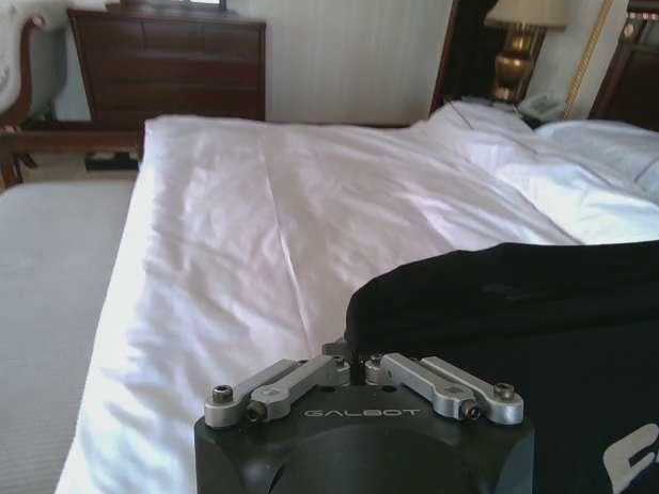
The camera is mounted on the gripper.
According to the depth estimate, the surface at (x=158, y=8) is 2.73 metres from the camera.
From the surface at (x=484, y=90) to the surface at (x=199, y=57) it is 2.31 metres.
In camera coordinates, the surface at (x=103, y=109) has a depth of 2.74 metres.
